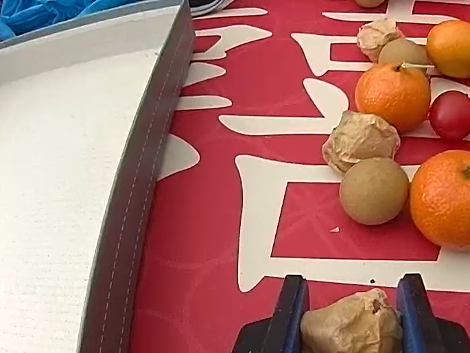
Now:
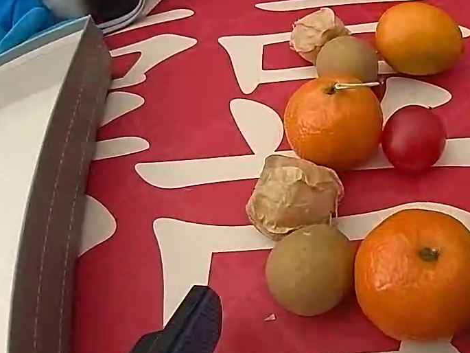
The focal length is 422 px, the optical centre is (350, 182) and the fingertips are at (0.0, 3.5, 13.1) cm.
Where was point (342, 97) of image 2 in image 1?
[405, 75]
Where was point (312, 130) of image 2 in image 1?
[382, 95]
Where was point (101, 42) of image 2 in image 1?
[190, 21]
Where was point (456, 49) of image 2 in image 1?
out of view
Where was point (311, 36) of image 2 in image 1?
[376, 36]
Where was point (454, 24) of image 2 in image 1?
out of view
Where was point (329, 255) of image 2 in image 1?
[393, 176]
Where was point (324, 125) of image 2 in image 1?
[391, 92]
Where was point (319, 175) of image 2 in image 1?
[386, 125]
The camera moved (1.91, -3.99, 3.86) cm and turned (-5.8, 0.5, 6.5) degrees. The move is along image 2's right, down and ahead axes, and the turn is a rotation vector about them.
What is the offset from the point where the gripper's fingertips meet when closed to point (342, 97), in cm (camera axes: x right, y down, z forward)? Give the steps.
In image 1: (405, 75)
Lens distortion: small
With the camera's turn undone = (405, 75) rotated by (5.8, -0.5, -6.5) degrees = (388, 23)
Shift in y = 23 − 97 = -74 px
Pixels from centre = 23 − 182 = -159 px
Depth = (focal length × move down − pixels from centre × move ahead) ÷ shift = (422 × (-3.99) − (-159) × 3.86) ÷ (-74) = (-1683.78 − (-613.74)) ÷ (-74) = -1070.04 ÷ (-74) = 14.5 cm
Right of the camera = (x − centre x) × depth ÷ focal length = (342 − 350) × 14.5 ÷ 422 = -0.3 cm
Down from the camera = (y − centre y) × depth ÷ focal length = (97 − 182) × 14.5 ÷ 422 = -2.9 cm
Offset = (right, down, depth) − fingertips = (-0.3, -2.9, 14.5) − (0.0, 3.5, 13.1) = (-0.3, -6.4, 1.4) cm
Between the fingers? no
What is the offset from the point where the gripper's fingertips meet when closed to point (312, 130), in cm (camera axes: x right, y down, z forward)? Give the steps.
In image 1: (382, 95)
Lens distortion: small
With the camera's turn undone = (382, 95) rotated by (5.8, -0.5, -6.5) degrees = (366, 47)
Shift in y = 47 − 130 = -83 px
Pixels from centre = 47 − 182 = -135 px
Depth = (focal length × move down − pixels from centre × move ahead) ÷ shift = (422 × (-3.99) − (-135) × 3.86) ÷ (-83) = (-1683.78 − (-521.1)) ÷ (-83) = -1162.68 ÷ (-83) = 14.0 cm
Right of the camera = (x − centre x) × depth ÷ focal length = (312 − 350) × 14.0 ÷ 422 = -1.3 cm
Down from the camera = (y − centre y) × depth ÷ focal length = (130 − 182) × 14.0 ÷ 422 = -1.7 cm
Offset = (right, down, depth) − fingertips = (-1.3, -1.7, 14.0) − (0.0, 3.5, 13.1) = (-1.3, -5.2, 0.9) cm
Between the fingers? no
